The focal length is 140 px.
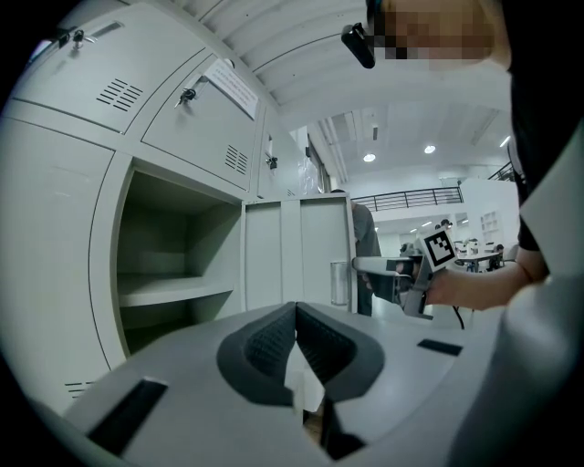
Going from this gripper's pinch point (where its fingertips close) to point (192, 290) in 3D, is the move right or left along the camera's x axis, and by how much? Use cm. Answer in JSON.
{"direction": "left", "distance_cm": 19.2}

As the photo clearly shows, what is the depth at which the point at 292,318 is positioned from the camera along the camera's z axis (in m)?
0.099

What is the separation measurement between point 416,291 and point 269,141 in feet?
1.972

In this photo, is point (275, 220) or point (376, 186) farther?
point (376, 186)

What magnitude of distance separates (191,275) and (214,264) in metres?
0.147

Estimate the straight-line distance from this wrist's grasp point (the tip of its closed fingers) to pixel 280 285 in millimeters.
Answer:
200

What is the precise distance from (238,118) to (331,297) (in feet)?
1.782

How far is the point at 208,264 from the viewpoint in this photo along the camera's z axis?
0.405 meters

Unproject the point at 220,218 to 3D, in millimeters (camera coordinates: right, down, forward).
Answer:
(-223, -48, 395)

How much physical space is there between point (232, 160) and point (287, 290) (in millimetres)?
338

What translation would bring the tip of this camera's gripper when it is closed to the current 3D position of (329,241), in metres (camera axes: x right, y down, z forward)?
(0.076, -0.037, 0.195)

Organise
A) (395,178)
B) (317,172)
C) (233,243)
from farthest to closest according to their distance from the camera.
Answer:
(395,178) > (317,172) > (233,243)

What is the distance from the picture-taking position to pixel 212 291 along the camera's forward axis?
0.870 feet

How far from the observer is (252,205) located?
33.9 centimetres

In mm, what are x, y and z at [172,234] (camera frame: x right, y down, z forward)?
(-502, 4, 471)

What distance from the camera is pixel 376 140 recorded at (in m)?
4.004

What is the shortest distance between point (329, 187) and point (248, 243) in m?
6.259

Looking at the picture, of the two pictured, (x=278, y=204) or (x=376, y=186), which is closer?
(x=278, y=204)

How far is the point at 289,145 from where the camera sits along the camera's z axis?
0.619 metres

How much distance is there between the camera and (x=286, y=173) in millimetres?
560

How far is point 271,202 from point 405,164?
7.212 m

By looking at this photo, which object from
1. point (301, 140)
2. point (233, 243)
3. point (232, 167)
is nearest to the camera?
point (232, 167)

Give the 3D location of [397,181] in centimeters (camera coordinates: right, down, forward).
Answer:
(455.9, -226.9, 495.7)

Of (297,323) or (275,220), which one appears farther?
(275,220)

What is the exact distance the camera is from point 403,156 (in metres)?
4.296

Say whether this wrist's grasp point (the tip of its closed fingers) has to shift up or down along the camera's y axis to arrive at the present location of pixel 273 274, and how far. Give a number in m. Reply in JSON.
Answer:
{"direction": "down", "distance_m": 0.039}

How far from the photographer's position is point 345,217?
306mm
